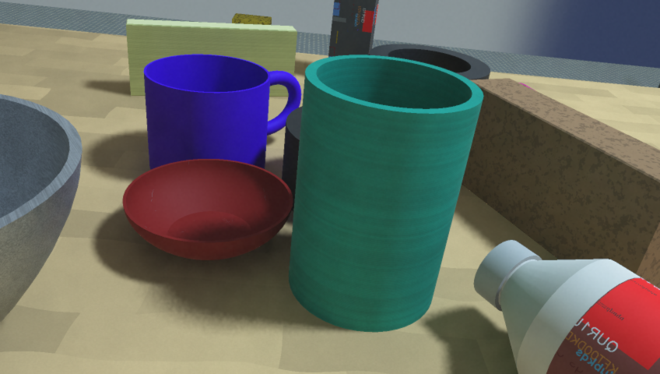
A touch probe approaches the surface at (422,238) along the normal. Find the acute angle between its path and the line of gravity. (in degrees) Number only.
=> 90
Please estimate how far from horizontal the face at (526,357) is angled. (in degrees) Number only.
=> 85
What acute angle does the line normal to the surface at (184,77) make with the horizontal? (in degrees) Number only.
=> 0
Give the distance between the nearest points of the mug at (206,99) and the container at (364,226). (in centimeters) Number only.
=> 8
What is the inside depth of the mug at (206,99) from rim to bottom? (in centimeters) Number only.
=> 6
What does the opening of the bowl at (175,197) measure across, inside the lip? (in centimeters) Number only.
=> 8
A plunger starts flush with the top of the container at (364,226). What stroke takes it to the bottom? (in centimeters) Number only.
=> 10
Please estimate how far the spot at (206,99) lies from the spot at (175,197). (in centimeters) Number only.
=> 6
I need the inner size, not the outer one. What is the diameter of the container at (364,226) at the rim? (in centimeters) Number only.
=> 7
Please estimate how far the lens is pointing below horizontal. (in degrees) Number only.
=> 28
